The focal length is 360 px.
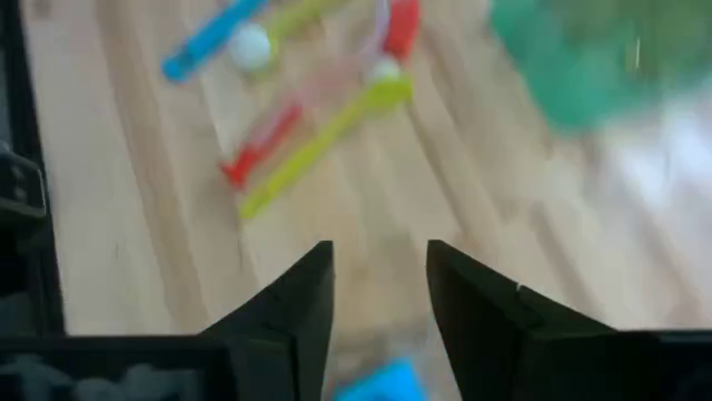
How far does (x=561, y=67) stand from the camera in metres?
0.327

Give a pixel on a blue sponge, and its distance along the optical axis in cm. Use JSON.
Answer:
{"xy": [378, 382], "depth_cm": 27.6}

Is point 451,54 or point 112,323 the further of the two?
point 451,54

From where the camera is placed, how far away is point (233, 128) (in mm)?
333

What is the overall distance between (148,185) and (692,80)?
521 millimetres

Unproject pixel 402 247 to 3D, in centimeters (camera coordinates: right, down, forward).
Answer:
(4.1, 4.0, 31.6)

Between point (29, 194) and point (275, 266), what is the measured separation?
0.191 metres

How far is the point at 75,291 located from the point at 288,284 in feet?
0.955

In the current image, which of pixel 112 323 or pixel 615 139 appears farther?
pixel 615 139

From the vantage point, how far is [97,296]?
0.279 metres

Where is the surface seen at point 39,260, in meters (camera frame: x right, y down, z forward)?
(-0.247, 0.046, 0.281)

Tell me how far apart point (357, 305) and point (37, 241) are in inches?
10.10

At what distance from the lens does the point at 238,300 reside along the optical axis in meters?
0.289

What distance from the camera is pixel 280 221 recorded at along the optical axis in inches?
12.28

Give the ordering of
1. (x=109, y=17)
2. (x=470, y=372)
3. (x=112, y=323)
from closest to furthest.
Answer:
(x=470, y=372)
(x=112, y=323)
(x=109, y=17)

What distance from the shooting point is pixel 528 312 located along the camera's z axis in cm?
6.4

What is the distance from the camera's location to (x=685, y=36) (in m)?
0.346

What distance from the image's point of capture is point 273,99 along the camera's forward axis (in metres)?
0.347
